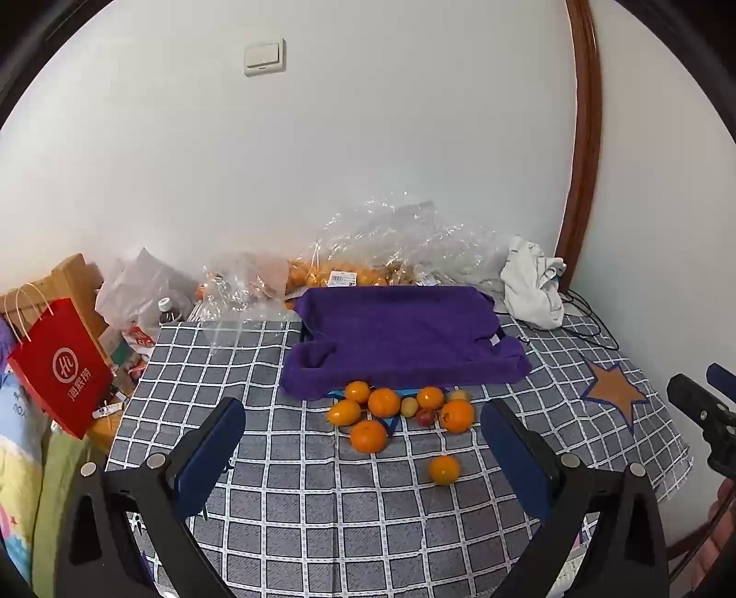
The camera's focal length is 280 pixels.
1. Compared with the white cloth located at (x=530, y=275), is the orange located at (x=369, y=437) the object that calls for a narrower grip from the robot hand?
Yes.
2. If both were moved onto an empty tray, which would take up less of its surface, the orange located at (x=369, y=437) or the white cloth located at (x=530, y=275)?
The orange.
